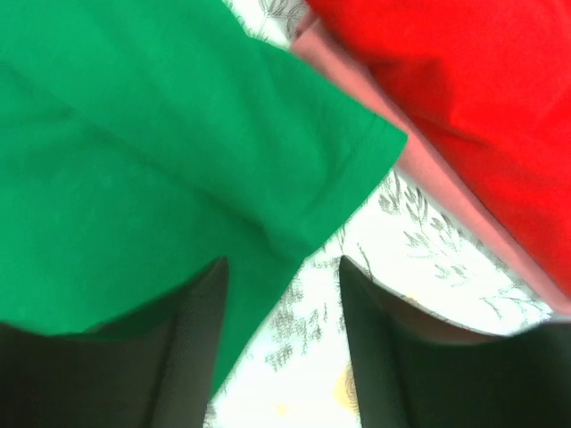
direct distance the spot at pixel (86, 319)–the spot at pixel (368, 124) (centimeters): 16.0
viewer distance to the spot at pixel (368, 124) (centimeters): 15.6
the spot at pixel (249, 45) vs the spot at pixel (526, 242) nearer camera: spot at pixel (249, 45)
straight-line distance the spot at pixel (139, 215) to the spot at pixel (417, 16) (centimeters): 14.6
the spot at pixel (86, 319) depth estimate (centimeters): 16.5
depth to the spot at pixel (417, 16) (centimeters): 13.4
